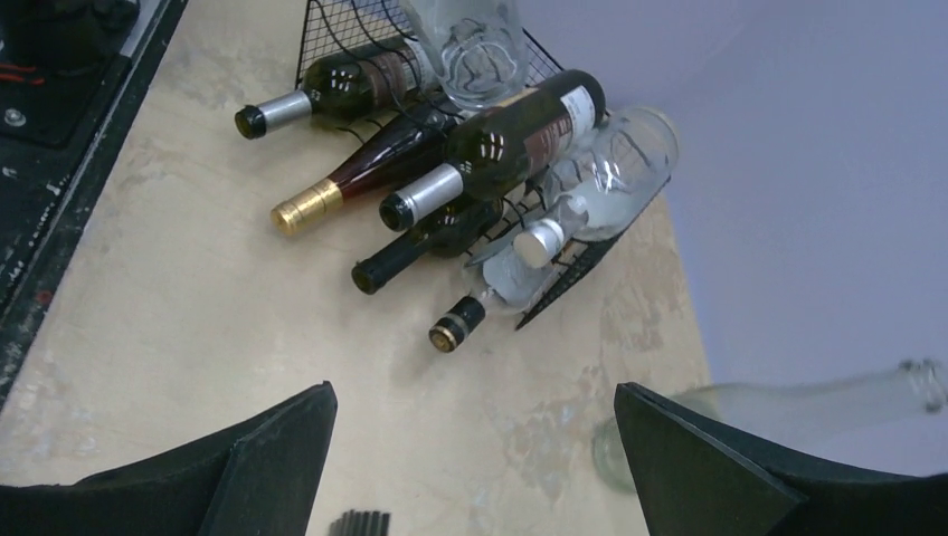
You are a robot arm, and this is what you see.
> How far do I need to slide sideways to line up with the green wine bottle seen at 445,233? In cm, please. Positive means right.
-3.0
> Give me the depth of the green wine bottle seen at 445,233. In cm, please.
47.4
